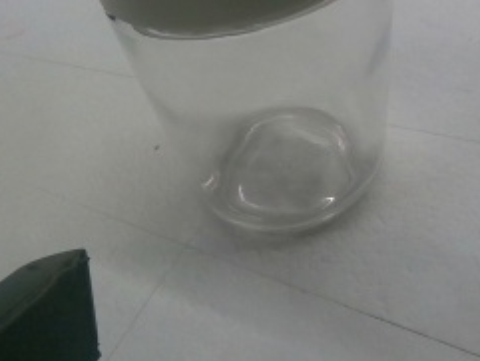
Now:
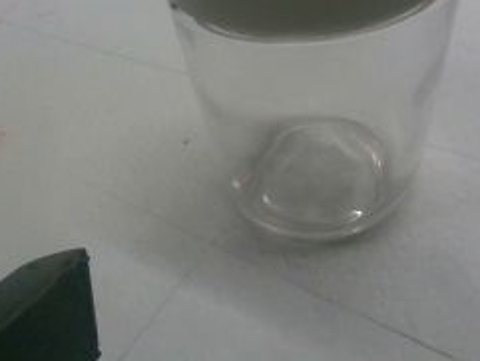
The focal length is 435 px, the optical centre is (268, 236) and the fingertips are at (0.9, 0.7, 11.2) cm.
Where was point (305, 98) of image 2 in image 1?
[261, 91]
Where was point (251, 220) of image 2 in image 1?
[223, 218]
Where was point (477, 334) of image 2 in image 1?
[452, 310]
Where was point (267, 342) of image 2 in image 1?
[245, 337]
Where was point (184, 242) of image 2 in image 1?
[159, 246]
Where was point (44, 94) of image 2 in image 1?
[17, 114]
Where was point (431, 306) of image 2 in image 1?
[405, 286]
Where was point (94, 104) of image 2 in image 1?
[65, 119]
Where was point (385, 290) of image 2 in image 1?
[359, 275]
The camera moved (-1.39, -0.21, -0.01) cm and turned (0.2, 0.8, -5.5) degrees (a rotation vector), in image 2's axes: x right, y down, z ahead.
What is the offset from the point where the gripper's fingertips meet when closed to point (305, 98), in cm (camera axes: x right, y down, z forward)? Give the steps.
Match in image 1: (261, 91)
Lens distortion: small
With the camera's turn undone = (261, 91) rotated by (-0.2, -0.8, 5.5) degrees = (269, 92)
Disparity in x = 269 - 305 = -36 px
Pixels from centre = 269 - 268 = 1 px
Depth = (focal length · move right - pixels from centre · move ahead) / disparity = (435 · (-1.39) - 1 · (-0.01)) / (-36) = (-604.65 - (-0.01)) / (-36) = -604.64 / (-36) = 16.8 cm
Right of the camera = (x - centre x) · depth / focal length = (305 - 268) · 16.8 / 435 = 1.4 cm
Down from the camera = (y - centre y) · depth / focal length = (98 - 236) · 16.8 / 435 = -5.3 cm
From the fingertips = (right, down, depth) - fingertips = (1.4, -5.3, 16.8) - (0.9, 0.7, 11.2) = (0.5, -6.0, 5.6) cm
Between the fingers? no
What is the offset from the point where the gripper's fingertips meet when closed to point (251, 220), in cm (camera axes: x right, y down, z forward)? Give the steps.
Match in image 1: (223, 218)
Lens distortion: small
With the camera's turn undone = (223, 218) rotated by (-0.2, -0.8, 5.5) degrees = (219, 215)
Disparity in x = 219 - 251 = -32 px
Pixels from centre = 219 - 268 = -49 px
Depth = (focal length · move right - pixels from centre · move ahead) / disparity = (435 · (-1.39) - (-49) · (-0.01)) / (-32) = (-604.65 - 0.49) / (-32) = -605.14 / (-32) = 18.9 cm
Right of the camera = (x - centre x) · depth / focal length = (251 - 268) · 18.9 / 435 = -0.7 cm
Down from the camera = (y - centre y) · depth / focal length = (220 - 236) · 18.9 / 435 = -0.7 cm
From the fingertips = (right, down, depth) - fingertips = (-0.7, -0.7, 18.9) - (0.9, 0.7, 11.2) = (-1.6, -1.4, 7.7) cm
Between the fingers? no
